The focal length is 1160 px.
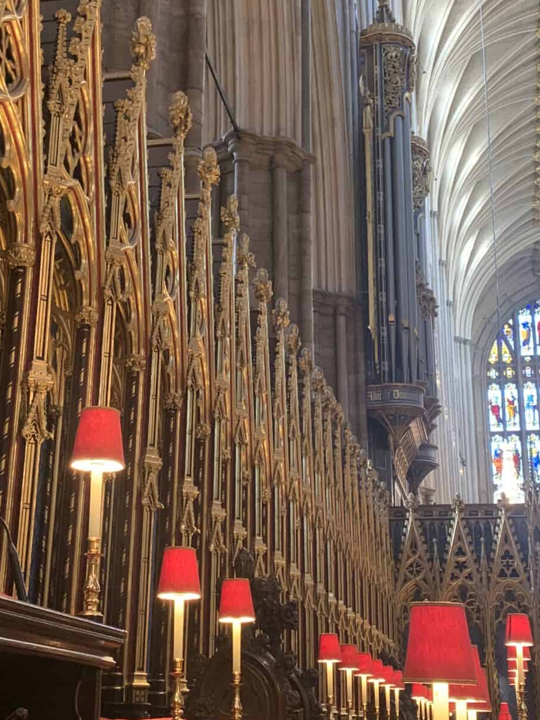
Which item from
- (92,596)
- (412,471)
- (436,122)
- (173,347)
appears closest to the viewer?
(92,596)

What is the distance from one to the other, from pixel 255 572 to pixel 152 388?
2423 mm

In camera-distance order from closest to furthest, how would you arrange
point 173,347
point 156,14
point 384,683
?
point 173,347 → point 156,14 → point 384,683

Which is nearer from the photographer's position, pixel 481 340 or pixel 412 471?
pixel 412 471

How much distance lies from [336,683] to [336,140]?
10.4m

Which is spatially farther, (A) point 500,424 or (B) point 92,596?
(A) point 500,424

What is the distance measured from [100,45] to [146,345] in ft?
5.46

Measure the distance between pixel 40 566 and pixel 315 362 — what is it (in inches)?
297

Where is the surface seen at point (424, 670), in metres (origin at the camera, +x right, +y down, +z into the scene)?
(0.45, 0.91, 3.43)

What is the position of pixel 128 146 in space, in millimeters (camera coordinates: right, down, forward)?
(-757, -1142, 6187)

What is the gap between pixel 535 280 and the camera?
49.5 metres

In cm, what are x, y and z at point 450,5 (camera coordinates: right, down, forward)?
(505, -995, 3297)

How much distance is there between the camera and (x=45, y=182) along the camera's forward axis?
522cm

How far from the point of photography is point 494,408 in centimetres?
4781

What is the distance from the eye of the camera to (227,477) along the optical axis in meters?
8.25

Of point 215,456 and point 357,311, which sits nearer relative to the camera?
point 215,456

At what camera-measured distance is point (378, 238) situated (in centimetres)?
1842

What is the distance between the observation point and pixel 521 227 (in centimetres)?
4680

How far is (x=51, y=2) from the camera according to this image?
696cm

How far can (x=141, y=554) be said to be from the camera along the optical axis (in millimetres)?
6286

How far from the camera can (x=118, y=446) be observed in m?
4.28

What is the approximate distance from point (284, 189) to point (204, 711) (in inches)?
356

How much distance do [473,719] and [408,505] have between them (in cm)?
1635
